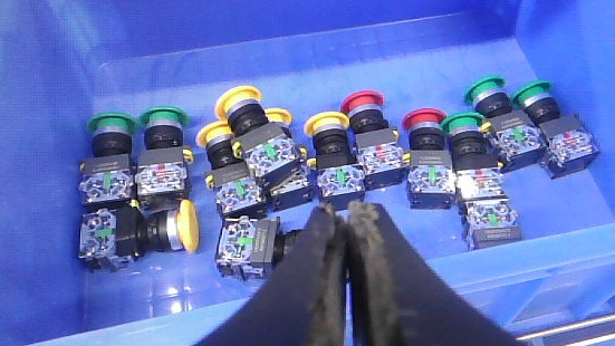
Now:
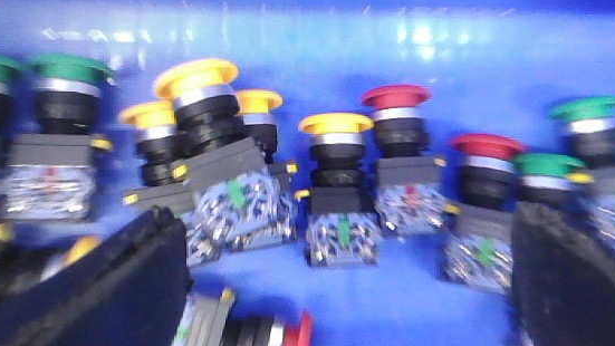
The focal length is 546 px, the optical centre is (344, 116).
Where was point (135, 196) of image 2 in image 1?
[211, 176]
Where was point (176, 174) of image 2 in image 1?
[234, 148]
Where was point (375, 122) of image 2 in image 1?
[350, 117]
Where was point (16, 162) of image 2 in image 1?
[140, 164]
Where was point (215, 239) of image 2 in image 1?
[262, 175]
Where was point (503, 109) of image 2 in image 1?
[436, 104]
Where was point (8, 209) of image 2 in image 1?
[141, 190]
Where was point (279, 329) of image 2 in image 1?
hidden
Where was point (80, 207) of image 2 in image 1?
[182, 184]
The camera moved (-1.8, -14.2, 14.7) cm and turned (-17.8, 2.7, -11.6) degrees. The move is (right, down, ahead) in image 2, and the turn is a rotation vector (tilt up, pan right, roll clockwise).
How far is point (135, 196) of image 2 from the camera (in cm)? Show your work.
Match in image 1: (211, 176)
Lens distortion: small
With the camera's turn undone = (211, 176) rotated by (17.8, -2.7, 11.6) degrees = (188, -27)
Parallax in y = -27 - 196 = -223 px
Pixels from centre = -27 - 116 = -143 px
Depth = (focal length · move down - pixels from centre · move ahead) / parallax = (546 · (-14.2) - (-143) · 14.7) / (-223) = (-7753.2 - (-2102.1)) / (-223) = -5651.1 / (-223) = 25.3 cm
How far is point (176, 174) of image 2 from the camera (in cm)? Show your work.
Match in image 1: (234, 148)
Lens distortion: small
With the camera's turn undone = (234, 148) rotated by (17.8, -2.7, 11.6) degrees = (216, -51)
Parallax in y = -51 - 174 = -225 px
Pixels from centre = -51 - 116 = -167 px
Depth = (focal length · move down - pixels from centre · move ahead) / parallax = (546 · (-14.2) - (-167) · 14.7) / (-225) = (-7753.2 - (-2454.9)) / (-225) = -5298.3 / (-225) = 23.5 cm
